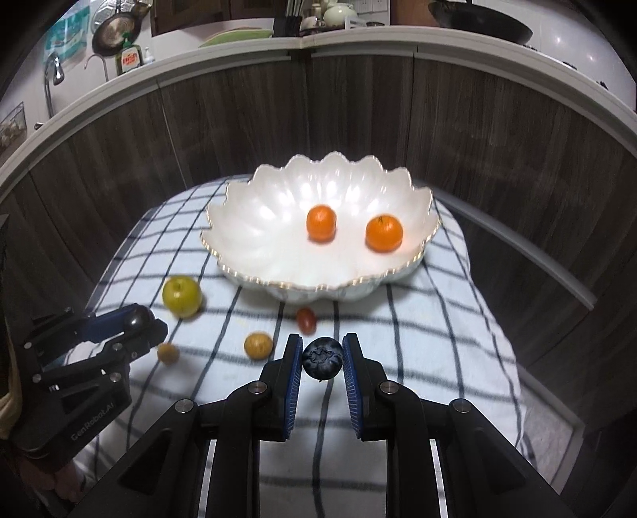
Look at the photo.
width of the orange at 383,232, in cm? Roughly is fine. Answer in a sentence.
The width of the orange at 383,232 is 5 centimeters.
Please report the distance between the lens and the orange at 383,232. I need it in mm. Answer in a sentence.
Relative to the camera, the orange at 383,232 sits at a depth of 277 millimeters.
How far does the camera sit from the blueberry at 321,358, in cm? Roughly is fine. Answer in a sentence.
The blueberry at 321,358 sits 10 centimeters from the camera.
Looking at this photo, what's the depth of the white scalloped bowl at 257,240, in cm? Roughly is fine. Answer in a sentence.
The white scalloped bowl at 257,240 is at a depth of 33 centimeters.
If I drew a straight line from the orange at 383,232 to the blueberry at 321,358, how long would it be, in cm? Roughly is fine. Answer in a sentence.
The 3D distance between the orange at 383,232 and the blueberry at 321,358 comes to 21 centimeters.
